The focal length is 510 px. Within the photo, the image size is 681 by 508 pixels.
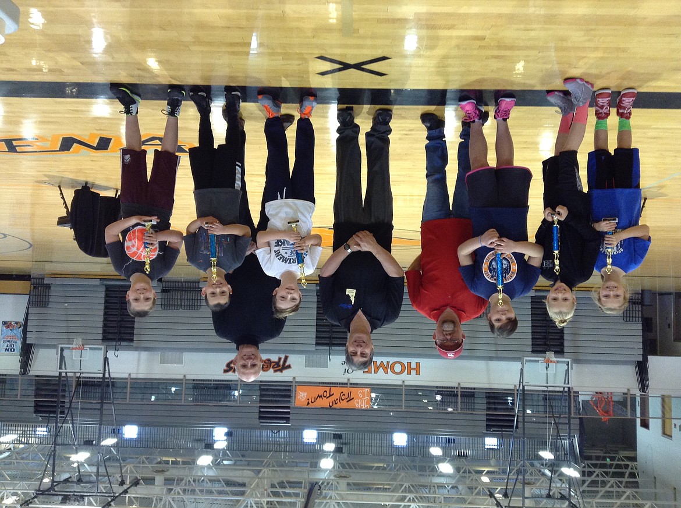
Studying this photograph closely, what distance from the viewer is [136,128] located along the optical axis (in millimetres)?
3693

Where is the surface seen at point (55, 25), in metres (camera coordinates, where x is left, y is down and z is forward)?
(1.67, -1.34, 2.97)

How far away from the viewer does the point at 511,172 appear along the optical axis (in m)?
3.46

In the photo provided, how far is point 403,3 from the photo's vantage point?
274 centimetres

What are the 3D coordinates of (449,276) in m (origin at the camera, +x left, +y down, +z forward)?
(-0.79, 0.17, 3.70)

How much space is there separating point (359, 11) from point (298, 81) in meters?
0.88

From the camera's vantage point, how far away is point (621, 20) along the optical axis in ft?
9.14

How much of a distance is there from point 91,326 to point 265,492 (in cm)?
657

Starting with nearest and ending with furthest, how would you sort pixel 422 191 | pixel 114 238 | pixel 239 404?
pixel 114 238 → pixel 422 191 → pixel 239 404

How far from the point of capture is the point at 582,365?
40.5 ft

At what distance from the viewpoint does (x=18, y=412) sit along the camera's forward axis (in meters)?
12.6

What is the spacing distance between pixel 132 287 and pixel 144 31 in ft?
5.82

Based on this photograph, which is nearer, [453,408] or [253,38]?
[253,38]

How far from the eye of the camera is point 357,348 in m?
3.49

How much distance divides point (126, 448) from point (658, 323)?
13282 mm

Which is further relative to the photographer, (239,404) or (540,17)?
(239,404)

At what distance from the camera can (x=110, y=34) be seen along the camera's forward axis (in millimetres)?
3062

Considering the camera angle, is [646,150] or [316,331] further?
[316,331]

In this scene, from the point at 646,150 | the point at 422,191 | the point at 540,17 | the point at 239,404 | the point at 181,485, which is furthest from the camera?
the point at 239,404

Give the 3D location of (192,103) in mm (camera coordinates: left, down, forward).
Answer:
(1137, -1162, 3910)

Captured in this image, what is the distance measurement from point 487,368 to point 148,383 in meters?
8.38

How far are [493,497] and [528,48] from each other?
7.53 m

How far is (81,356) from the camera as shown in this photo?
9836 millimetres
